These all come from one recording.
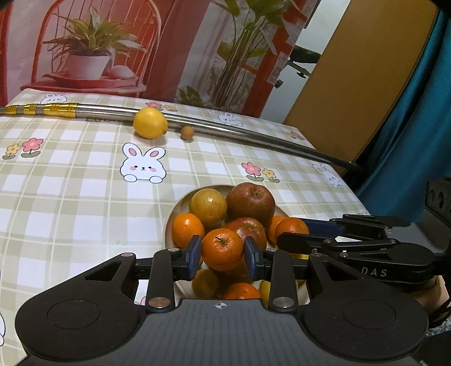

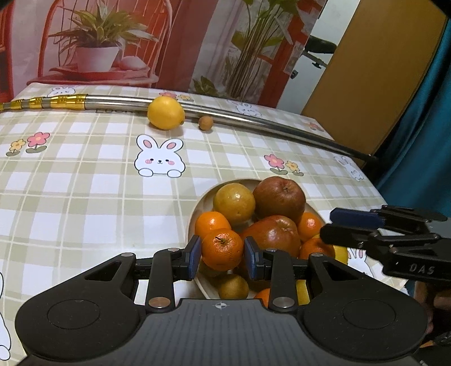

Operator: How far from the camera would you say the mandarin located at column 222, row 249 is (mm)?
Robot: 136
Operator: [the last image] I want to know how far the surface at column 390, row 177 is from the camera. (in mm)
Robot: 534
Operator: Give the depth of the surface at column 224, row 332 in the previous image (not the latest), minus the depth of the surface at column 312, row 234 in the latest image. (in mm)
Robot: -186
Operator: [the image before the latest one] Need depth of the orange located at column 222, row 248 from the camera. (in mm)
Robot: 137
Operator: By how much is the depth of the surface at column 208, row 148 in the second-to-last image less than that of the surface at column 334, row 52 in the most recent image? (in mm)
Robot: 123
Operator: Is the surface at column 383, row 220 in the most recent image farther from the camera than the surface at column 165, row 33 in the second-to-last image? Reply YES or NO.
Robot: NO
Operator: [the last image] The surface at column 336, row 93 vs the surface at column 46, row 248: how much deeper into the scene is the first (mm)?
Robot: 443
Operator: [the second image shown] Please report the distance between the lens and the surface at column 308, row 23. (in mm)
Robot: 549
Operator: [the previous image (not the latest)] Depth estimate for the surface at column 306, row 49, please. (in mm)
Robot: 795
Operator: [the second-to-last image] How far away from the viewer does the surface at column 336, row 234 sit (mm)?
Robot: 190
